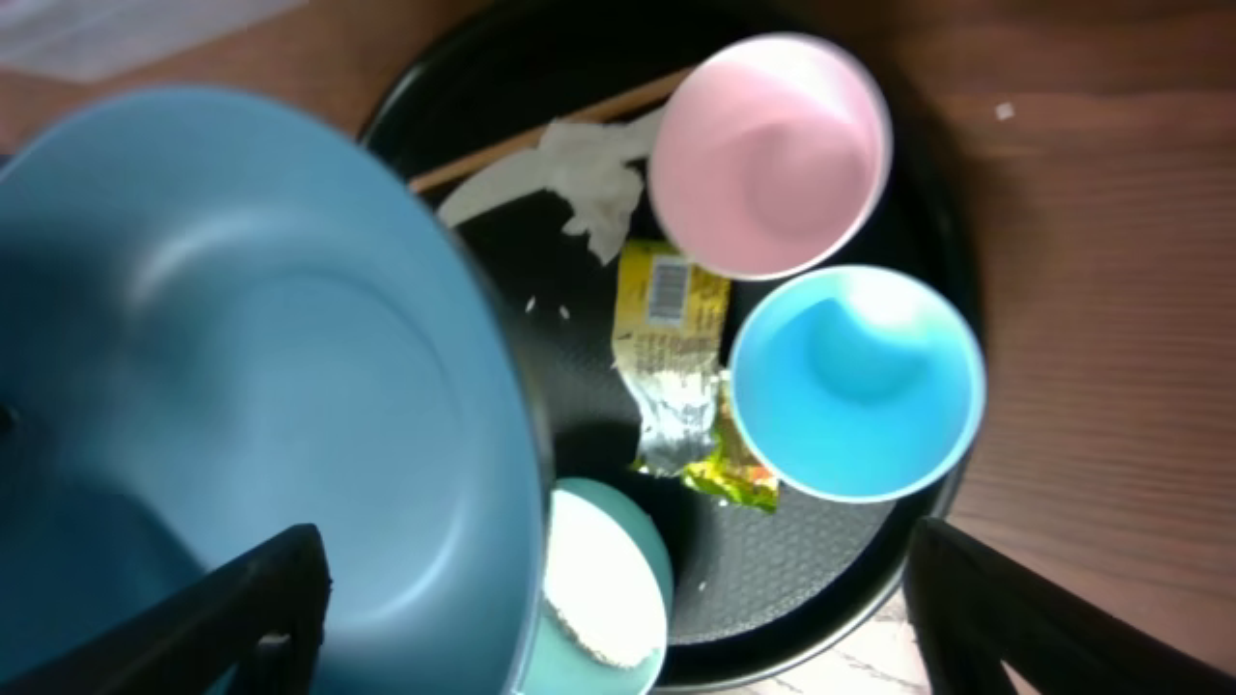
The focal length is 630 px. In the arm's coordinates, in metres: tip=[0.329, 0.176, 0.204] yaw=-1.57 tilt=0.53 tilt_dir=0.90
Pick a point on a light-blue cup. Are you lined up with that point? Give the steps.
Light-blue cup: at (856, 360)
Spot straight below the gripper: (799, 385)
Offset right in the picture ≈ 0.020 m
Offset up in the picture ≈ 0.008 m
Picture right, in the arm's axes = (cos(yaw), sin(yaw)) = (cos(-1.57), sin(-1.57)) = (0.001, -1.000)
Picture up, in the arm's axes = (-sin(yaw), cos(yaw)) = (1.000, 0.001)
Move = offset right * picture right + offset up * picture up = 0.020 * (0.001, -1.000) + 0.008 * (1.000, 0.001) = (0.008, -0.020) m
Target = tip + move = (0.329, 0.176) + (0.008, -0.020) = (0.337, 0.156) m
Distance to move = sqrt(0.008^2 + (-0.020)^2) = 0.022 m
Lined up (within 0.02 m)? 0.022 >= 0.02, so no
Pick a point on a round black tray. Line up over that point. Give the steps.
Round black tray: at (786, 576)
Spot straight below the gripper: (799, 385)
Offset right in the picture ≈ -0.007 m
Offset up in the picture ≈ -0.100 m
Picture right, in the arm's axes = (cos(yaw), sin(yaw)) = (cos(-1.57), sin(-1.57)) = (0.001, -1.000)
Picture up, in the arm's axes = (-sin(yaw), cos(yaw)) = (1.000, 0.001)
Move = offset right * picture right + offset up * picture up = -0.007 * (0.001, -1.000) + (-0.100) * (1.000, 0.001) = (-0.100, 0.007) m
Target = tip + move = (0.329, 0.176) + (-0.100, 0.007) = (0.229, 0.183) m
Distance to move = sqrt((-0.100)^2 + 0.007^2) = 0.100 m
Lined up before the move (within 0.02 m)? 0.100 >= 0.02, so no
